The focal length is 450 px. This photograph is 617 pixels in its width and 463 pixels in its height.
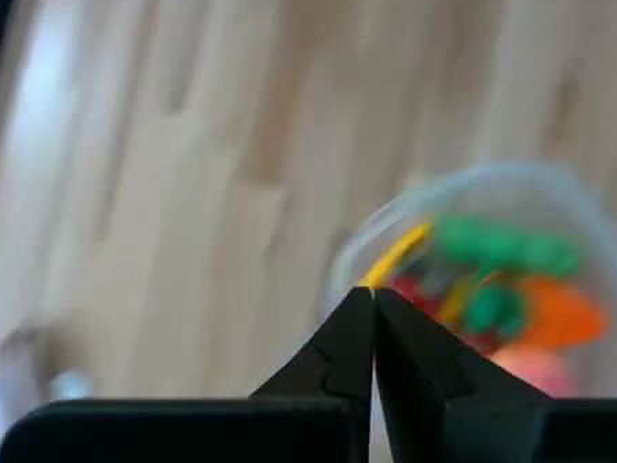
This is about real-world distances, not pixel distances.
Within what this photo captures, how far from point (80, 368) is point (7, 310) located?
0.081 meters

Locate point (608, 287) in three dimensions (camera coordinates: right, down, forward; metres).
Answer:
(0.191, 0.036, 0.269)

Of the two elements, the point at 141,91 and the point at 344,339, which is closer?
the point at 344,339

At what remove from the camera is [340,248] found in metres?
0.313

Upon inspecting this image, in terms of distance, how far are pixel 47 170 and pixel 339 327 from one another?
1.217 ft

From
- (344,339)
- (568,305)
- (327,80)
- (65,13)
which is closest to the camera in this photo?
(344,339)

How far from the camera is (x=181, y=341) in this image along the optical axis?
337 mm

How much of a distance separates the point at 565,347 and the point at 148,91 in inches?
13.84

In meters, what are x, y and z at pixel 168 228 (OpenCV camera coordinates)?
(-0.105, -0.003, 0.345)

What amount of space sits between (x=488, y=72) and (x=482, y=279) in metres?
0.144

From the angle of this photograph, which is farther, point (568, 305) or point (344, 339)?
point (568, 305)

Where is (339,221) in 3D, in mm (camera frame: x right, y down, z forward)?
(22, -7, 315)

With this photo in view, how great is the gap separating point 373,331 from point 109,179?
33.1cm

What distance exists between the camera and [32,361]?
365 mm

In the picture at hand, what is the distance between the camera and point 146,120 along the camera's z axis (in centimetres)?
35.6

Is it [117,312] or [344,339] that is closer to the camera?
[344,339]

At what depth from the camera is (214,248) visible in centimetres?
33.6

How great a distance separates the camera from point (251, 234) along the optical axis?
0.329 metres

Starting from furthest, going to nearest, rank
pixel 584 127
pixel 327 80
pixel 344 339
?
pixel 327 80
pixel 584 127
pixel 344 339

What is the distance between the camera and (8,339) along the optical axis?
1.219 feet

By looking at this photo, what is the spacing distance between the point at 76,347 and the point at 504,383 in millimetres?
368

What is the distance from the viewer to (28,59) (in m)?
0.386

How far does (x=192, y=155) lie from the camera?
1.132 ft
